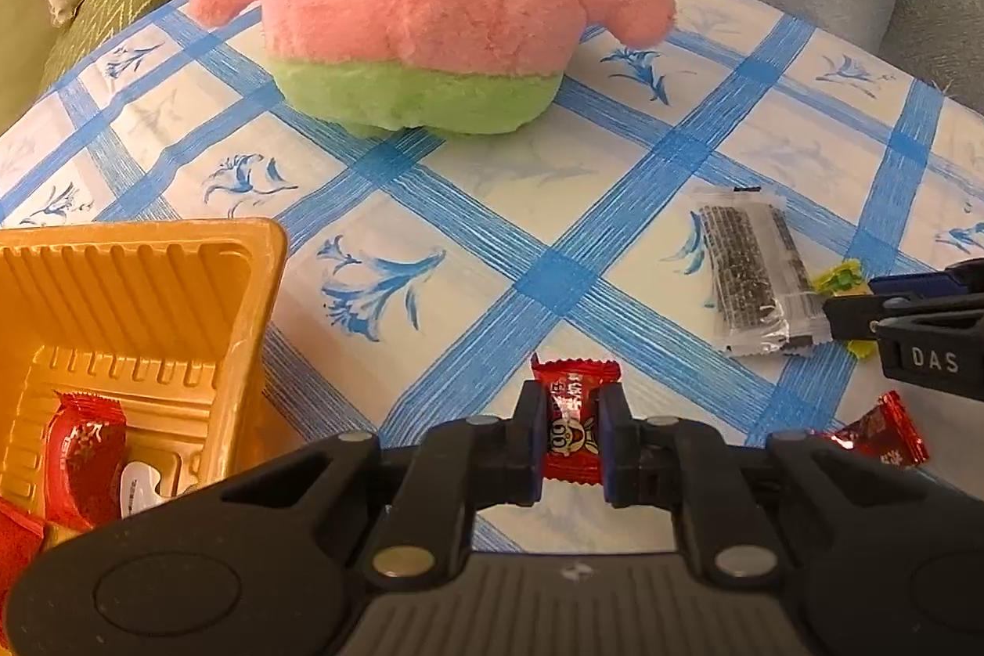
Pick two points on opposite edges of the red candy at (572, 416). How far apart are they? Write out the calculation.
True span ≈ 3.3 cm
Endpoints: (567, 482), (577, 359)
Span in pixels = √((577 - 567)² + (482 - 359)²) = 123 px
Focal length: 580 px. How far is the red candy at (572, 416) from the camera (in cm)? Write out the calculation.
Distance = focal length × true span / span in pixels = 580 × 3.3 / 123 = 15.6 cm
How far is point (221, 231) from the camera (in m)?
0.187
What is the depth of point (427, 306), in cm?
24.3
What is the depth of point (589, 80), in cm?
35.0
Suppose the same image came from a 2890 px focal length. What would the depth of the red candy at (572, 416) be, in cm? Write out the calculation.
Distance = focal length × true span / span in pixels = 2890 × 3.3 / 123 = 77.5 cm
